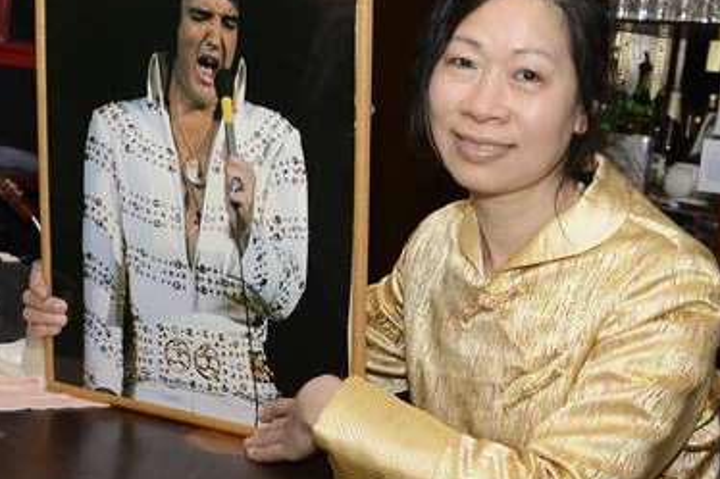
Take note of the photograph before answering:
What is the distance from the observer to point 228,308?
67.1 inches

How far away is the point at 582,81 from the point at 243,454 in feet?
1.96

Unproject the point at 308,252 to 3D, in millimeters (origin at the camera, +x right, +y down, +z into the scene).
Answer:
(-59, 16, 1646)

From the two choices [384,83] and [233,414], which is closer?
[233,414]

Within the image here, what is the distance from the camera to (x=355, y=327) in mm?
1636

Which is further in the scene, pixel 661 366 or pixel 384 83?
pixel 384 83

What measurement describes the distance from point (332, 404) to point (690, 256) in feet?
1.55

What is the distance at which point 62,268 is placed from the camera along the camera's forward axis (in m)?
1.88

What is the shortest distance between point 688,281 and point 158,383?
0.65 m

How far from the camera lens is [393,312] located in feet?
6.83

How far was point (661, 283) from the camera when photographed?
5.44 feet

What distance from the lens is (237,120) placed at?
1.67 metres

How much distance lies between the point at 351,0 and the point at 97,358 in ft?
1.94

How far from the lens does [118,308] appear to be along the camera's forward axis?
5.93ft

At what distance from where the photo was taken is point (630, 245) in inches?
67.5

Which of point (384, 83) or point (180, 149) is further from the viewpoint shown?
point (384, 83)

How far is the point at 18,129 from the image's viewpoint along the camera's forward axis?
648 centimetres

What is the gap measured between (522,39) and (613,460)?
500 mm

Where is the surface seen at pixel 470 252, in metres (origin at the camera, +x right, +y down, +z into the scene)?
(0.14, 0.02, 1.86)

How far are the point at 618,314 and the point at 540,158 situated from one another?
22 cm

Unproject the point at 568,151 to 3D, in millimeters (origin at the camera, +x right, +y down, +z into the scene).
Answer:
(262, -111, 1792)
